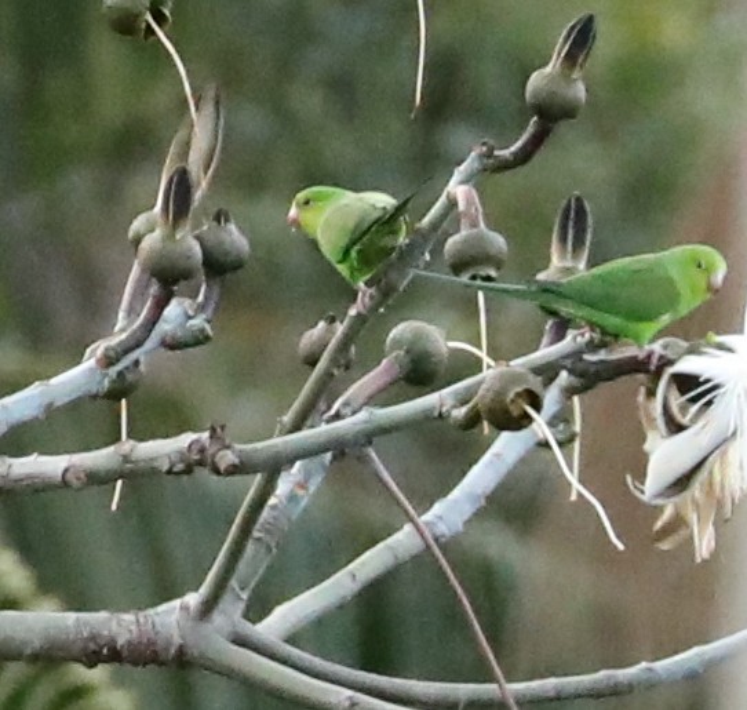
distance camera pixel <543, 82>
1.67 metres.

How far does pixel <732, 356> lie from the point of view of this shot?
1.70 metres.

Find out if the green parrot at pixel <625, 291> is farther than 4 metres from the camera
True or false?
False.

How far back from the lens is pixel <744, 389>?
1.68 metres.

Find the depth of pixel <549, 105>.
1.67 metres.

What's the as-the-crow-flies distance from the green parrot at pixel <625, 291> to pixel <732, 356>?
0.08 metres.

